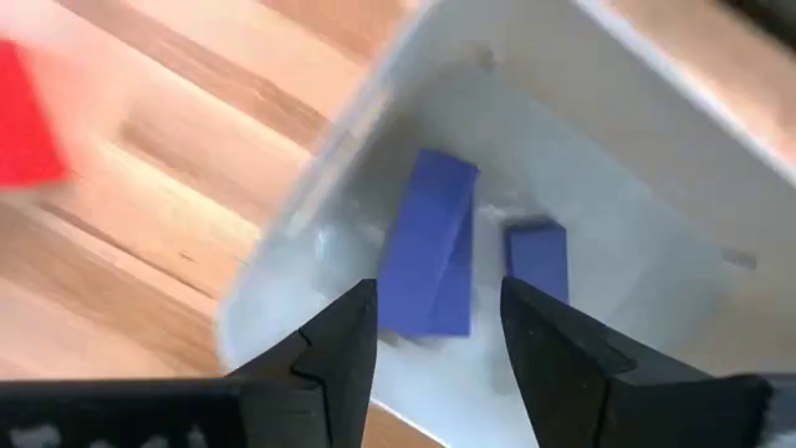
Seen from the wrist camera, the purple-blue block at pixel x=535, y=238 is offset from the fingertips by 0.05 m right.
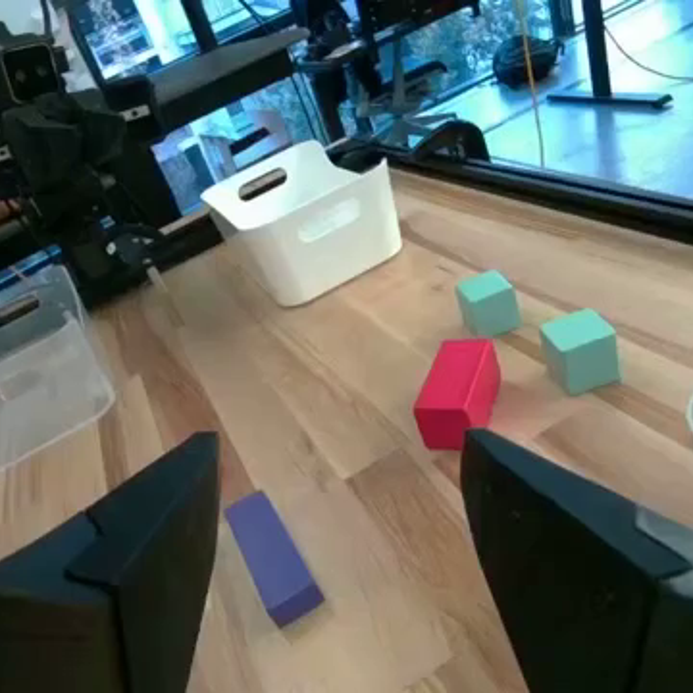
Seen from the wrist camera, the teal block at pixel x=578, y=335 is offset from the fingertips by 0.14 m right.
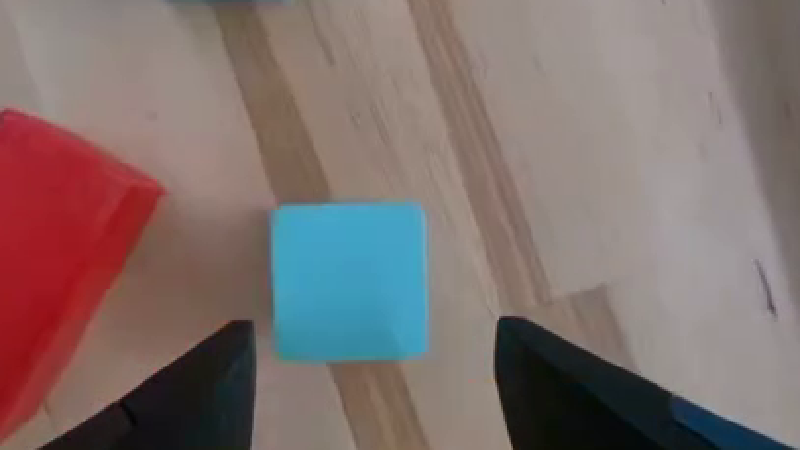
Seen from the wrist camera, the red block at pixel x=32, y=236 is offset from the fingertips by 0.06 m left.
